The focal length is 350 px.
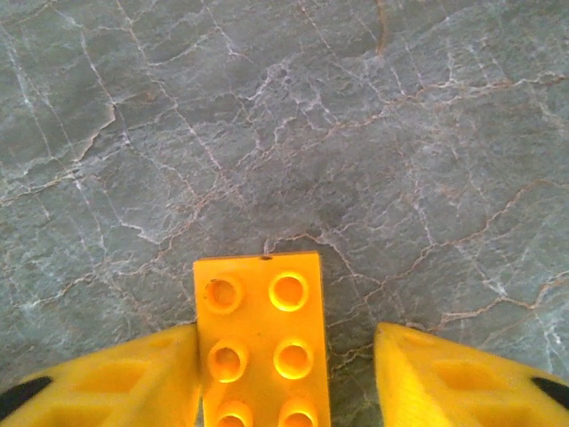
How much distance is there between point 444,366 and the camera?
0.071m

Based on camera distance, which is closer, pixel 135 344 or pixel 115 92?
pixel 135 344

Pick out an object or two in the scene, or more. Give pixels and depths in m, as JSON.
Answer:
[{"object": "yellow lego", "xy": [262, 342], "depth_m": 0.084}]

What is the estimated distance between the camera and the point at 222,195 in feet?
0.315

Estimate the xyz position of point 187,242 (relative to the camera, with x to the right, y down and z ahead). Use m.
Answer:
(-0.028, 0.009, 0.096)

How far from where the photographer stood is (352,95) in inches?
3.74

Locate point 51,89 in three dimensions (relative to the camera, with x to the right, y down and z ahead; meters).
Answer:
(-0.068, -0.035, 0.099)

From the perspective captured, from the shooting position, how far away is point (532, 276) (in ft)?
0.302

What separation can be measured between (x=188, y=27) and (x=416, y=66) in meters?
0.064

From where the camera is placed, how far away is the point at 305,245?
0.095 meters

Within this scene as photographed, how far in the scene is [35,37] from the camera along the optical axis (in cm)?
9.9

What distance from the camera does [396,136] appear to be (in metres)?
0.094

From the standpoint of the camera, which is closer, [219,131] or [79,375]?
[79,375]

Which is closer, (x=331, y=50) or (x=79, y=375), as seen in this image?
(x=79, y=375)

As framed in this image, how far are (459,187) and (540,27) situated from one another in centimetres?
4.8

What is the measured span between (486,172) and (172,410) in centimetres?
9.5

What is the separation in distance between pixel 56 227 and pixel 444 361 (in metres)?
0.105

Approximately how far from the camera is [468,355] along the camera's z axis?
0.238 feet
